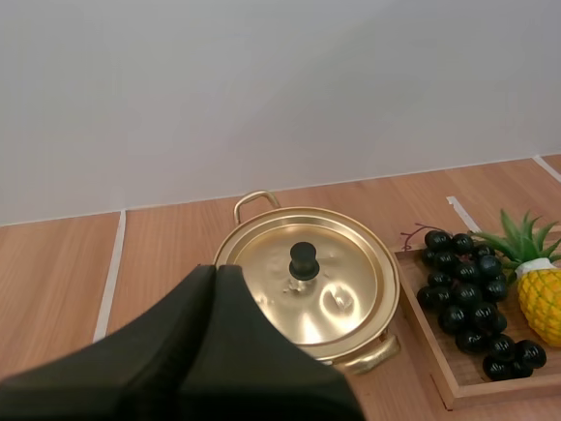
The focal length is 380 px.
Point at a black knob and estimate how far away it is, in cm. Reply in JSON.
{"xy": [303, 258], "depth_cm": 32.5}
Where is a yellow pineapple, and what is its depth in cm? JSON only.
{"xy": [542, 295], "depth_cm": 32.8}
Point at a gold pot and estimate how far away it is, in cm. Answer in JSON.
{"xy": [310, 281], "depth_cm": 33.3}
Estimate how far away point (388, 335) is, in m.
0.299
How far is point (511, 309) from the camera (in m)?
0.369
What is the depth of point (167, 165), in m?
0.495
